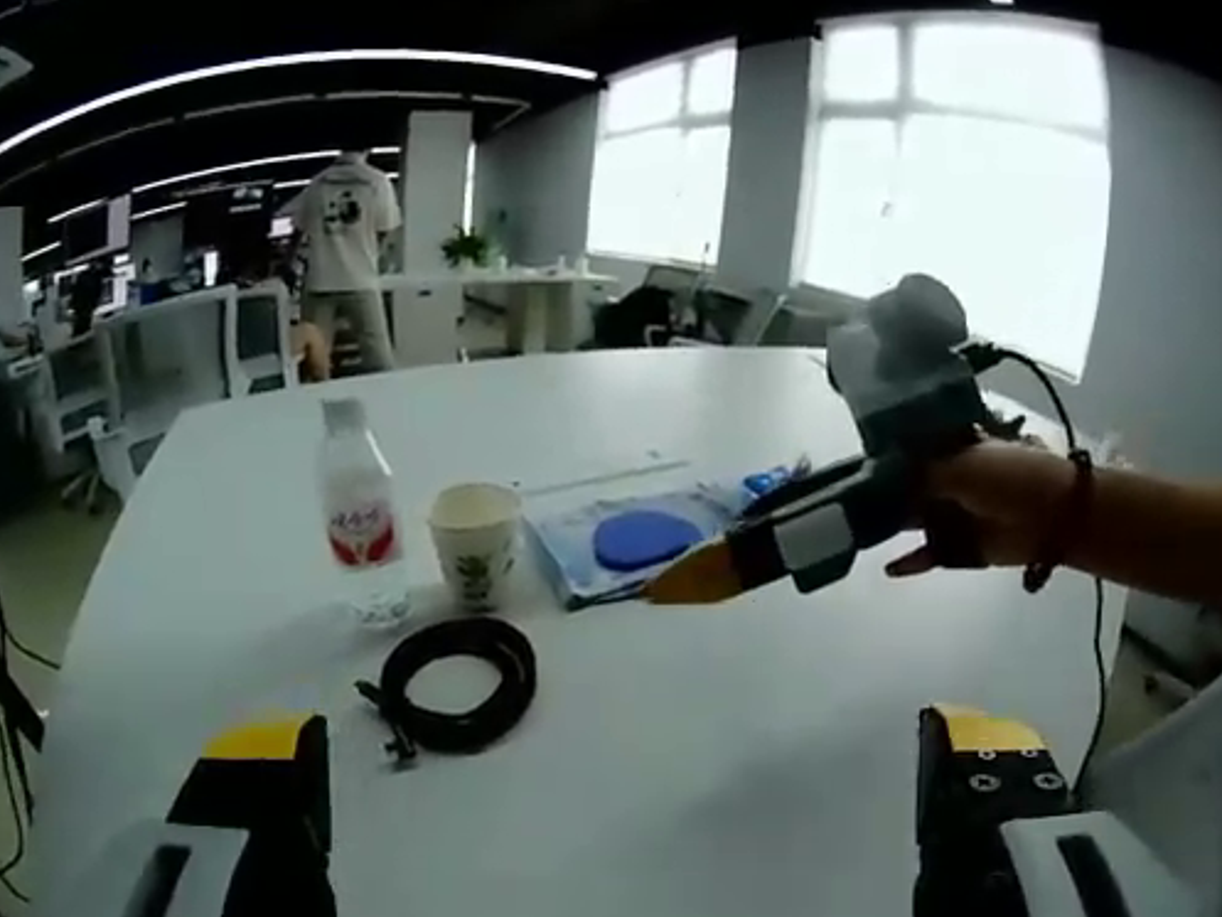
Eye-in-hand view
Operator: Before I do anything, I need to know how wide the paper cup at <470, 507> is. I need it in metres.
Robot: 0.057 m
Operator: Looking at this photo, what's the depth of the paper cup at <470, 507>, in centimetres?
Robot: 39.5 cm
